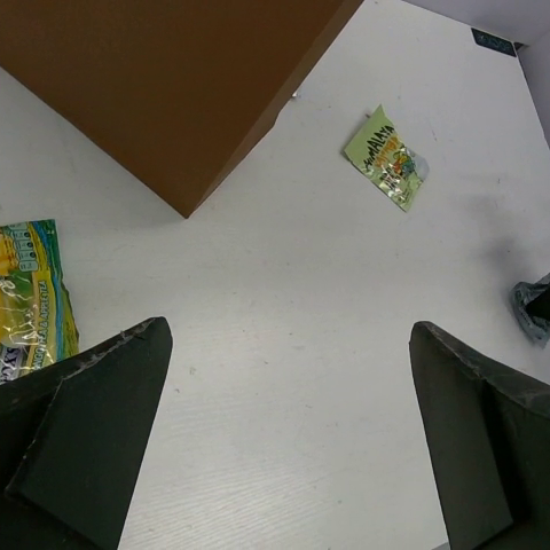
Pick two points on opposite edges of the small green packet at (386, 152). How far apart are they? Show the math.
Physical size ~ 10.0 cm
Edges: (360, 129), (421, 184)
Size in pixels = sqrt((421 - 360)**2 + (184 - 129)**2) = 82 px
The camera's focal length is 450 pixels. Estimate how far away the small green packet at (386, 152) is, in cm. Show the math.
Distance = focal length * physical size / size in pixels = 450 * 10.0 / 82 = 54.9 cm
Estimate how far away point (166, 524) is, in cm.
32.8
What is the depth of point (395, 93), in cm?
59.7
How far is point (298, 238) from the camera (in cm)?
45.5
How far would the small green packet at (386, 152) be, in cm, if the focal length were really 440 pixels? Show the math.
Distance = focal length * physical size / size in pixels = 440 * 10.0 / 82 = 53.7 cm
